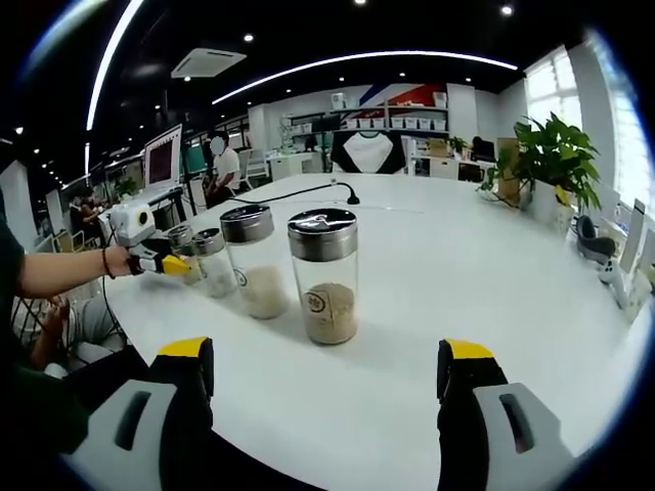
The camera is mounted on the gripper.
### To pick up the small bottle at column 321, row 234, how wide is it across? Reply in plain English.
Close to 2.0 in.

